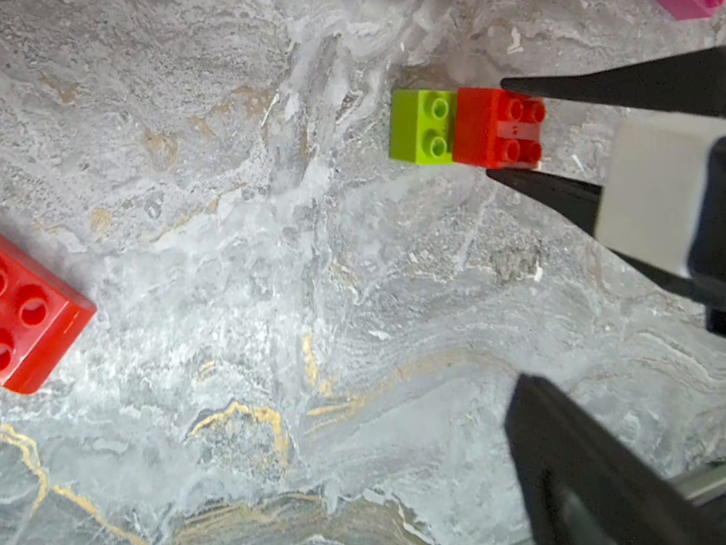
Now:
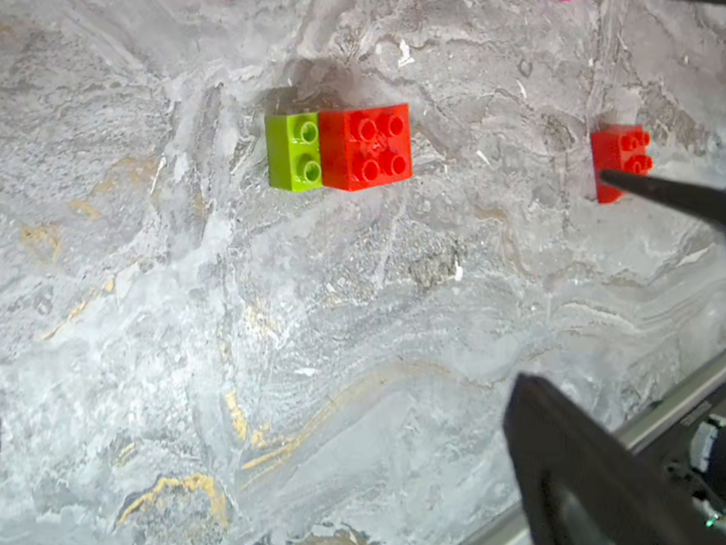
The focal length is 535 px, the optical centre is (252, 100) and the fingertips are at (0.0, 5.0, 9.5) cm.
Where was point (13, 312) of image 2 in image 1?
[126, 208]
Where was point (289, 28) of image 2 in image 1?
out of view
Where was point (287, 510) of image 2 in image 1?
[343, 466]
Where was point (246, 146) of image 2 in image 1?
[353, 99]
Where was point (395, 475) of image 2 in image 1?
[449, 461]
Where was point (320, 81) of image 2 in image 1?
[431, 51]
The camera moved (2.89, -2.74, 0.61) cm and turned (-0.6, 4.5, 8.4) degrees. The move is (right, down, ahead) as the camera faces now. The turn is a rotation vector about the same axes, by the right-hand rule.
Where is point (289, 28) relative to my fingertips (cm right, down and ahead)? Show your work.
Same point in image 1: out of view, so can't triangulate
Estimated depth ≈ 25.2 cm
Right of the camera ≈ 1.8 cm
Down from the camera ≈ -3.2 cm
From the fingertips = (right, down, depth) − fingertips = (1.8, -3.2, 25.2) − (0.0, 5.0, 9.5) = (1.8, -8.2, 15.7) cm
Is that point where the fingertips would close? no
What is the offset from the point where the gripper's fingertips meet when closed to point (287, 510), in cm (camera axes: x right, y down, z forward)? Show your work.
Same point in image 1: (343, 466)
Lens distortion: small
With the camera's turn undone = (343, 466) rotated by (0.6, -4.5, -8.4) degrees = (351, 439)
Disparity in y = 439 − 510 = -71 px
Pixels from centre = 439 − 100 = 339 px
Depth = (focal length × move down − pixels from centre × move ahead) ÷ disparity = (535 × (-2.74) − 339 × 0.61) ÷ (-71) = (-1465.9 − 206.79) ÷ (-71) = -1672.69 ÷ (-71) = 23.6 cm
Right of the camera ≈ 1.6 cm
Down from the camera ≈ 16.9 cm
From the fingertips = (right, down, depth) − fingertips = (1.6, 16.9, 23.6) − (0.0, 5.0, 9.5) = (1.6, 11.9, 14.1) cm
Is that point where the fingertips would close? no
